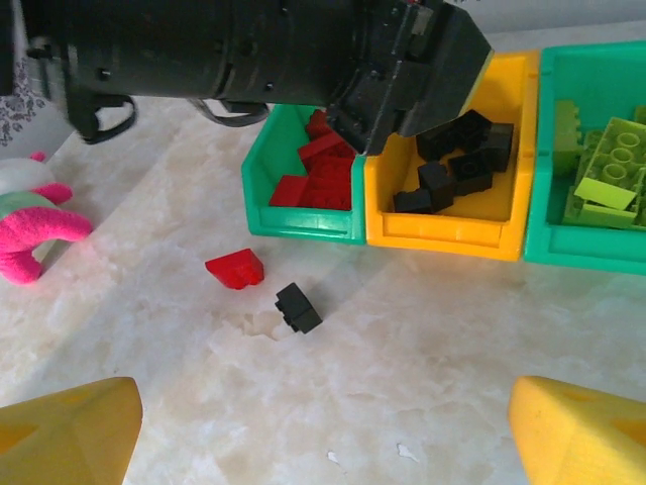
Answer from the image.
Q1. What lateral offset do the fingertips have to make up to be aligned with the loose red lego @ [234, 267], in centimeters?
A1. 8.2 left

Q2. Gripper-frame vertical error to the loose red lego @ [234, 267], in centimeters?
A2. 10.5 down

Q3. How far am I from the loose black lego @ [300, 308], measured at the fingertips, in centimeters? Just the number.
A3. 23.3

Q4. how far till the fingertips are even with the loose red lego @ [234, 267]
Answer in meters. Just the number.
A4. 0.255

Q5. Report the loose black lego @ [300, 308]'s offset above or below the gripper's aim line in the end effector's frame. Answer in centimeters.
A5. 11.4 down

